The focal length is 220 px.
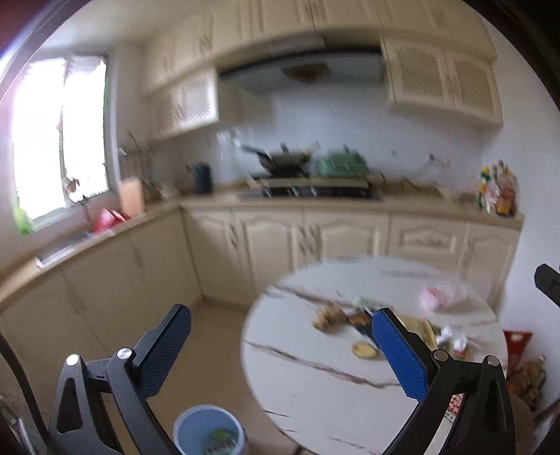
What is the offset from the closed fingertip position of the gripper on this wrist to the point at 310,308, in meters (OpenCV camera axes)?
(0.054, 0.077, 0.237)

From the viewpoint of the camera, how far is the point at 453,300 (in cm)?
32.1

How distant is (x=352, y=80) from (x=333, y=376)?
1.57 meters

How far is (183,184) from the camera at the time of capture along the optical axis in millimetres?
1828

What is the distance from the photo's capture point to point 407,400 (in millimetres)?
173

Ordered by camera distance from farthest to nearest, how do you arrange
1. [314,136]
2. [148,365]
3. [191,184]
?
[191,184], [314,136], [148,365]

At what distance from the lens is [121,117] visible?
3.896ft

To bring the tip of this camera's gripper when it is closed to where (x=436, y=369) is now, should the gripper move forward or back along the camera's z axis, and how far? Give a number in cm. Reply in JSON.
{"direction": "back", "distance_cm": 7.5}

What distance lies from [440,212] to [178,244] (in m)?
1.52

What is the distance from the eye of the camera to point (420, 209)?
0.83 meters

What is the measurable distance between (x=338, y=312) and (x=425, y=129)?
59.16 inches

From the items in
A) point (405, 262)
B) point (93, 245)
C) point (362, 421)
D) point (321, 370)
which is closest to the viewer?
point (362, 421)

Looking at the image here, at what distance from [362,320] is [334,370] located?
0.11m

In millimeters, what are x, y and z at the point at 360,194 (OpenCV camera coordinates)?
(404, -250, 1021)

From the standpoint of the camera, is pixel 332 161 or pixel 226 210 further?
pixel 226 210

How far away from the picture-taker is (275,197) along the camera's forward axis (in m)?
1.13

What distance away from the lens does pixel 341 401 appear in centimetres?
19.5

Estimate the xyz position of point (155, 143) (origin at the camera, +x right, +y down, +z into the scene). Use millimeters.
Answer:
(-1130, -919, 1583)

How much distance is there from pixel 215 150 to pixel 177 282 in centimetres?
117.8

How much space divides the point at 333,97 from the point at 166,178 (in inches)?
62.62

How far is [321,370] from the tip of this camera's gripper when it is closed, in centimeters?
17.8

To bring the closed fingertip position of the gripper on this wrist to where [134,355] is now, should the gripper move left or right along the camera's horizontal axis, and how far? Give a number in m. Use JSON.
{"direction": "left", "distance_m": 0.057}

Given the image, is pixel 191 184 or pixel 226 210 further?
pixel 191 184

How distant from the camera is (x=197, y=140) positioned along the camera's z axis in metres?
1.78

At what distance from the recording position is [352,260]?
52.7 centimetres

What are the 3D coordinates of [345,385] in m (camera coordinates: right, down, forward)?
(0.079, 0.171, 0.216)

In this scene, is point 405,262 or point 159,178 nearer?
point 405,262
